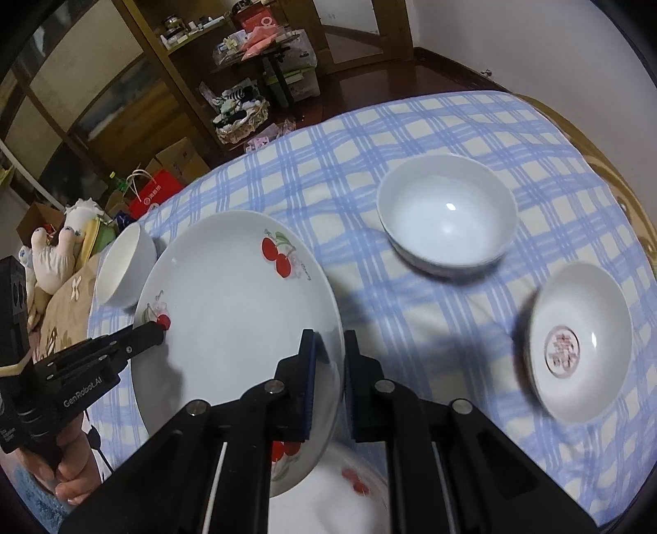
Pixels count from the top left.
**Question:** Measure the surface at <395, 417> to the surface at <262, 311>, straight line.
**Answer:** 12.0 cm

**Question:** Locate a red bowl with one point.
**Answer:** No red bowl in this image

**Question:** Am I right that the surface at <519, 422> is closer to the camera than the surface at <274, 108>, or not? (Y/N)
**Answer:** Y

